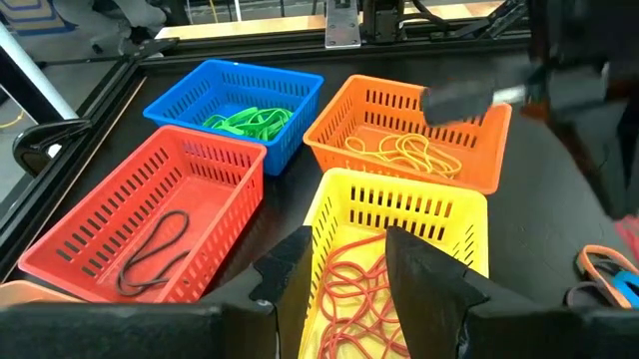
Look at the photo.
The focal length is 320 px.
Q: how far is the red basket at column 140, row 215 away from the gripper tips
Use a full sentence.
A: Measured from the fingertips, the red basket at column 140, row 215 is 0.246 metres away.
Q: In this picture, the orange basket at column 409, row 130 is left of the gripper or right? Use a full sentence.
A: In this image, the orange basket at column 409, row 130 sits on the gripper's right.
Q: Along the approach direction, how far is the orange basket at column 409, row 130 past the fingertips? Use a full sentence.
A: The axial distance from the jaws to the orange basket at column 409, row 130 is 0.243 metres.
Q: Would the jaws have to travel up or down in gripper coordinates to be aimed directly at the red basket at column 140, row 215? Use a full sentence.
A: In the gripper's own frame, pointing straight at the red basket at column 140, row 215 requires the gripper to move down.
